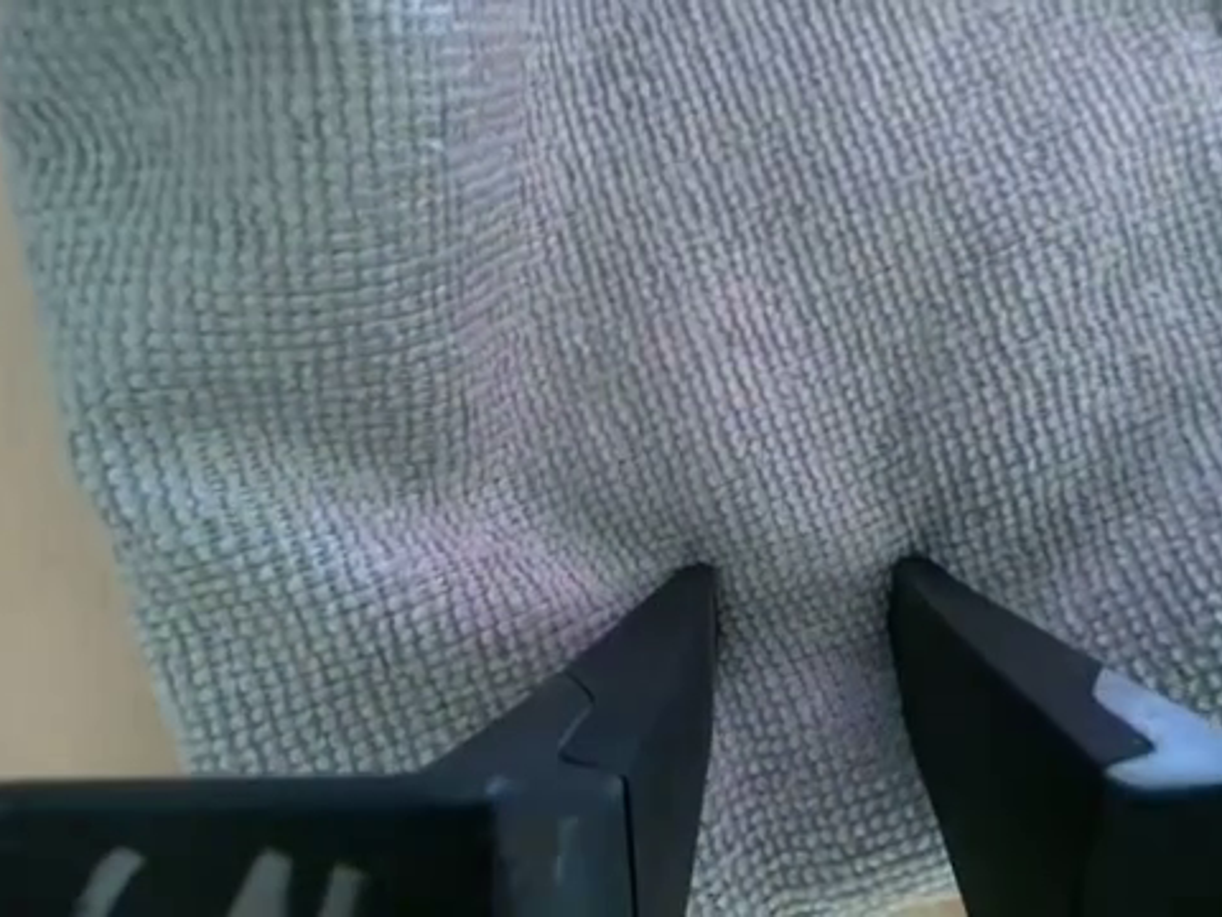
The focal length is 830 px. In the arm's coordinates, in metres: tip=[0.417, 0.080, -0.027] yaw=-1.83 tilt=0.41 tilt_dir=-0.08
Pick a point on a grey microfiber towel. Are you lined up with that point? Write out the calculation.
Grey microfiber towel: at (571, 294)
Spot straight below the gripper: (811, 601)
Error right in the picture ≈ -0.030 m
Error up in the picture ≈ 0.038 m
Picture right, in the arm's axes = (cos(yaw), sin(yaw)) = (cos(-1.83), sin(-1.83)) = (-0.256, -0.967)
Picture up, in the arm's axes = (-sin(yaw), cos(yaw)) = (0.967, -0.256)
Move = error right × picture right + error up × picture up = -0.030 × (-0.256, -0.967) + 0.038 × (0.967, -0.256) = (0.044, 0.019) m
Goal = tip + move = (0.417, 0.080) + (0.044, 0.019) = (0.461, 0.099) m
Distance to move = √(0.044² + 0.019²) = 0.048 m
Lined up (within 0.02 m)? 0.048 ≥ 0.02, so no
